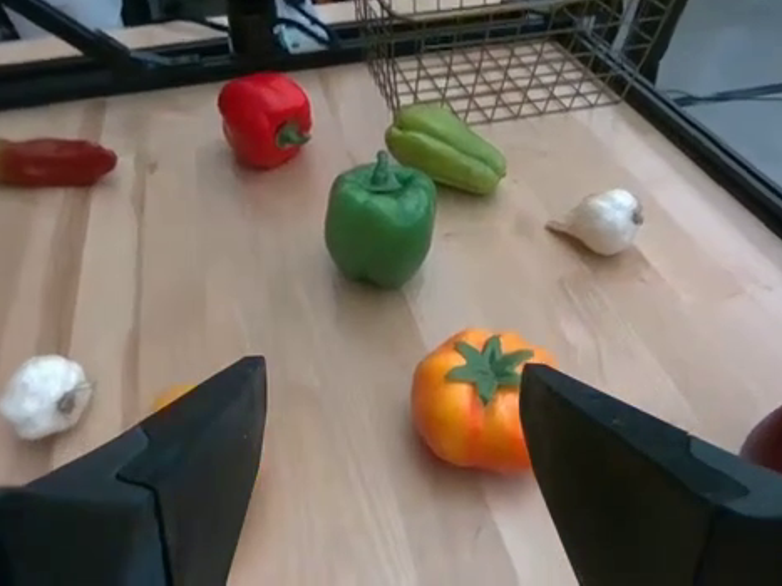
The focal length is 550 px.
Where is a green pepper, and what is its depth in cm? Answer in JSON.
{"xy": [380, 210], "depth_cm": 34.1}
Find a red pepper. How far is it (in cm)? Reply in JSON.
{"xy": [265, 107], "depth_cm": 45.8}
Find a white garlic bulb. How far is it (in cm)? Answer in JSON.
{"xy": [603, 220], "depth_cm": 38.9}
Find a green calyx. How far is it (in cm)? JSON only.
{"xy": [488, 370], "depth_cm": 27.6}
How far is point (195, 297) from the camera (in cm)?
39.5
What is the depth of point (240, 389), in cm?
8.7
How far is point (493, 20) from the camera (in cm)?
67.3
